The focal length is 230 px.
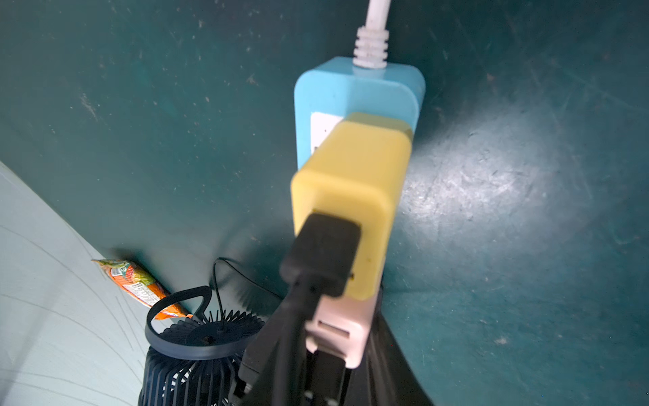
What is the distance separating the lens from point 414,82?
8.8 centimetres

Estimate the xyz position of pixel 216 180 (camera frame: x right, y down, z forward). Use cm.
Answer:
(-9.7, -1.4, 19.5)

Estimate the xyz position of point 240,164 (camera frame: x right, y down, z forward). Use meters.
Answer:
(-0.069, -0.024, 0.175)

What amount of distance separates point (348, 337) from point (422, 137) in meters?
0.09

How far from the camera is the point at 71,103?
0.22 m

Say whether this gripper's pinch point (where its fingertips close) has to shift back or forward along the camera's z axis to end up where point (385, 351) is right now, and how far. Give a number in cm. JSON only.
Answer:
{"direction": "back", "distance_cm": 2.9}

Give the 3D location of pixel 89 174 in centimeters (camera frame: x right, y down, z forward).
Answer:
(-30.4, -2.9, 28.7)

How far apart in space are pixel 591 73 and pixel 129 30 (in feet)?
0.81

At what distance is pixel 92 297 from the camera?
48.2 centimetres

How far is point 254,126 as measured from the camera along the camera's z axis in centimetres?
15.2

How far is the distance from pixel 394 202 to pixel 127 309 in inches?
27.88

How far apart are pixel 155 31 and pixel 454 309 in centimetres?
26.8

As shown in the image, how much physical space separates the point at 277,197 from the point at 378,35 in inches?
4.79

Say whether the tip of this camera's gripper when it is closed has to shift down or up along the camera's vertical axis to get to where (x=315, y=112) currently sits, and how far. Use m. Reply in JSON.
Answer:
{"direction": "up", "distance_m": 0.083}

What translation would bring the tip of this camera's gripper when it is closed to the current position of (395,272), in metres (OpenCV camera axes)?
(0.048, 0.000, 0.075)

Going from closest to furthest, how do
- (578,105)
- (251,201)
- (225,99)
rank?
1. (578,105)
2. (225,99)
3. (251,201)

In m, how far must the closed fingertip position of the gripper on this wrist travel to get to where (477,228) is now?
0.10

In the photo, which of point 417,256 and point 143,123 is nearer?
point 417,256

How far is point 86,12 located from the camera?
158 millimetres

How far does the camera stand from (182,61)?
0.483 ft

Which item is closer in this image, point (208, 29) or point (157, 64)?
point (208, 29)

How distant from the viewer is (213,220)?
0.23 metres

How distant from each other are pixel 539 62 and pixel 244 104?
0.481ft

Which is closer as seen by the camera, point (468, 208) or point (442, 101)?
point (442, 101)

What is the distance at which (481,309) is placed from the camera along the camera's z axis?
157 mm

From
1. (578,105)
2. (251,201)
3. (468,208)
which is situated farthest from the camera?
(251,201)

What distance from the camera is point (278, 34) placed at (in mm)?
116
